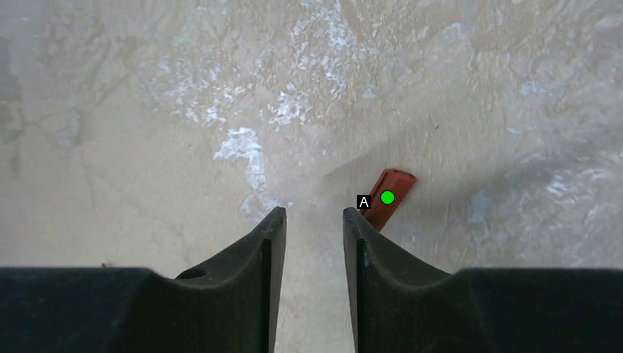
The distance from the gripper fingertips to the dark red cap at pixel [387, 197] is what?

approximately 3.6 cm

